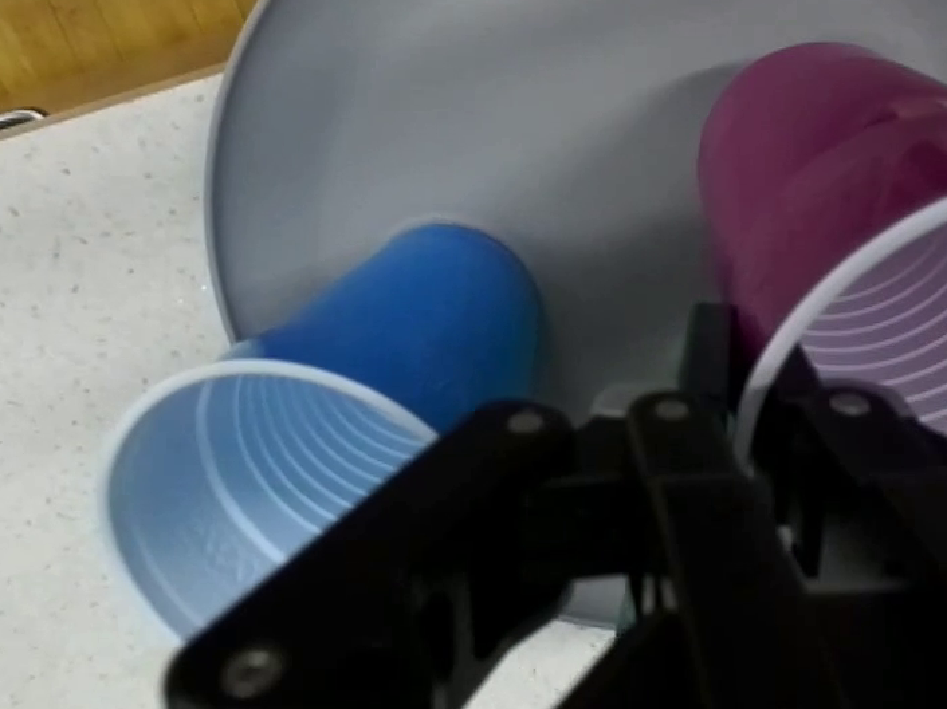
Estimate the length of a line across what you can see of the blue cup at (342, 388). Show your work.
Physical size: about 13.3 cm
Edges: (113, 555), (518, 262)
Apparent size = sqrt((518 - 113)^2 + (555 - 262)^2) = 500 px
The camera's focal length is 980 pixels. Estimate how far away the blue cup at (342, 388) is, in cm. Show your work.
Depth = focal length * physical size / apparent size = 980 * 13.3 / 500 = 26.1 cm
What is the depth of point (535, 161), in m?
0.289
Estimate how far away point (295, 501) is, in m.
0.262
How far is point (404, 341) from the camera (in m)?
0.216
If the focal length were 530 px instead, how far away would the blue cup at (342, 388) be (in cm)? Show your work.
Depth = focal length * physical size / apparent size = 530 * 13.3 / 500 = 14.1 cm
